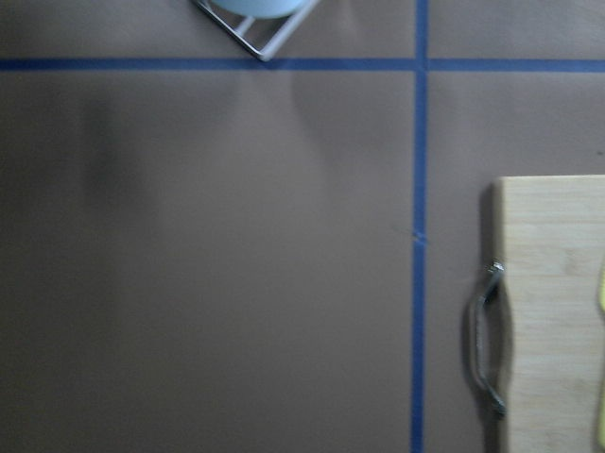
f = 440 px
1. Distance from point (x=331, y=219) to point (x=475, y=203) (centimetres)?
About 11.3 centimetres apart.
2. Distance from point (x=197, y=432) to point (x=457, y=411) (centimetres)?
About 20.5 centimetres apart.
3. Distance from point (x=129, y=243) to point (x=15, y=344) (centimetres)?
About 12.6 centimetres apart.
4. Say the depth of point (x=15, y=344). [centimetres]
35.8 centimetres, roughly.
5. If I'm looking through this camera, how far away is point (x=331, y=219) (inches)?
Looks like 13.7 inches.
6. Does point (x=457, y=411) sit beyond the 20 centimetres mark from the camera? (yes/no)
yes
